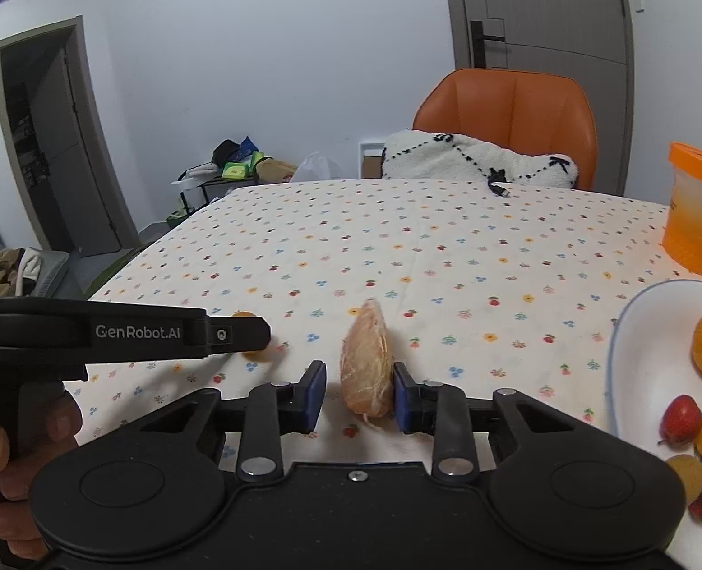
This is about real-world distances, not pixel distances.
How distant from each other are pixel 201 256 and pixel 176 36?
2.073 m

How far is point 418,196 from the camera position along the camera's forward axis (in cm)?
36.8

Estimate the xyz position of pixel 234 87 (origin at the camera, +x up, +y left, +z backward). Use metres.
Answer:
(1.101, 0.652, -1.573)

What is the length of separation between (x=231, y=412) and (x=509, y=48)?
1.616 m

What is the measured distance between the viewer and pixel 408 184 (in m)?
0.409

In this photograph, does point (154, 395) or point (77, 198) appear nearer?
point (154, 395)

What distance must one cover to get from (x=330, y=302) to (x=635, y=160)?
165.4cm

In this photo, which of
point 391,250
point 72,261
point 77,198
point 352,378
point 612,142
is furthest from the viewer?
point 72,261

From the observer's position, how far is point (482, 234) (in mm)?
282

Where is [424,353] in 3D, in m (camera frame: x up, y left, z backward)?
(-0.038, -0.041, -0.182)

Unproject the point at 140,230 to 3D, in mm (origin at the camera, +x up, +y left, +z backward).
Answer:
(458, 1745, -2385)

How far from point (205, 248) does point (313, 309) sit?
0.585ft

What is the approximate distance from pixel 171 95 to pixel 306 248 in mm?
2142

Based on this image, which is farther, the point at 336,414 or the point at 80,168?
the point at 80,168

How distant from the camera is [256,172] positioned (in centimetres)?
163.9

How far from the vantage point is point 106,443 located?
52mm

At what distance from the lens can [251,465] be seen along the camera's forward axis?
0.056 m

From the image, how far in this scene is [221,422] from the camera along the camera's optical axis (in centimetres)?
8.4

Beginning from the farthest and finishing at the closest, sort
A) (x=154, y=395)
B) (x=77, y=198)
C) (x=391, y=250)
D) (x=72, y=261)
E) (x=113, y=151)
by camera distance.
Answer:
(x=72, y=261), (x=77, y=198), (x=113, y=151), (x=391, y=250), (x=154, y=395)

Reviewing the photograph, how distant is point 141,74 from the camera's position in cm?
163.2

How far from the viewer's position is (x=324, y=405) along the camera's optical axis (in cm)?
16.2

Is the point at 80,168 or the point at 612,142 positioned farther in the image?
the point at 80,168

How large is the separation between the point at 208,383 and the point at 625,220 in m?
0.420
